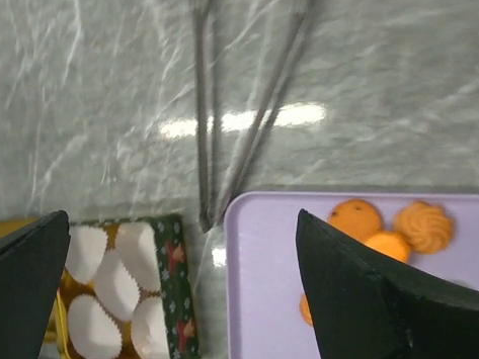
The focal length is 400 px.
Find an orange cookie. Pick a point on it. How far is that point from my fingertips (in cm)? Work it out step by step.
Where the fingertips would meet: at (180, 221), depth ~ 14.9 cm
Orange cookie: at (423, 223), depth ~ 30.7 cm
Forward = object depth - fingertip depth = 30.7 - 14.9 = 15.8 cm
Right of the fingertips ~ 18.3 cm
Down from the fingertips ~ 2.2 cm
Distance = sqrt(forward**2 + right**2 + down**2) = sqrt(15.8**2 + 18.3**2 + 2.2**2) = 24.3 cm
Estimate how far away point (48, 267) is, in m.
0.130
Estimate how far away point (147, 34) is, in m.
0.445
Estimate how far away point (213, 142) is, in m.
0.411
